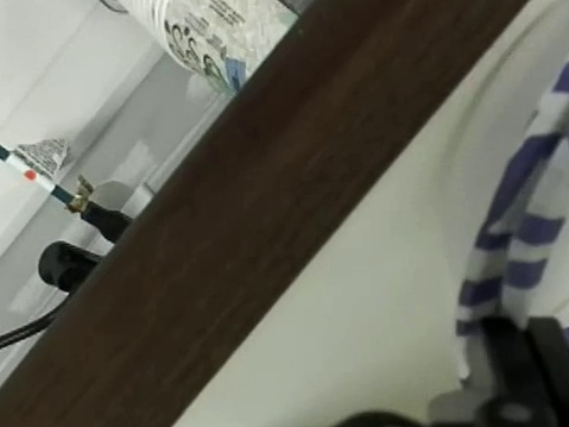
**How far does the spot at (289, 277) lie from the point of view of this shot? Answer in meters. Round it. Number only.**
0.21

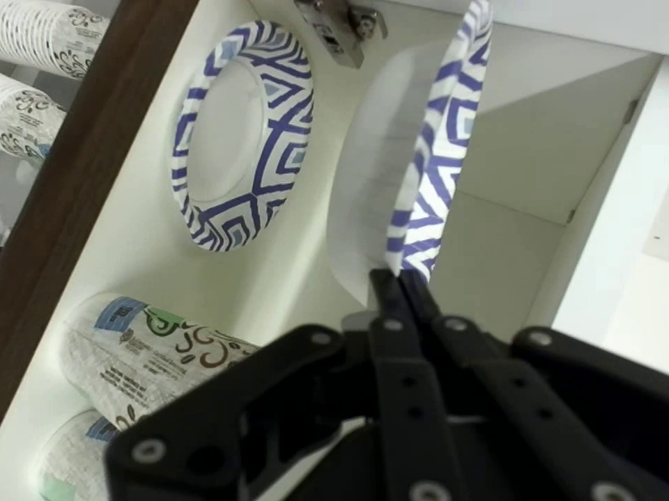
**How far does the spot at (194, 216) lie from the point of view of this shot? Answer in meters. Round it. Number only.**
0.30

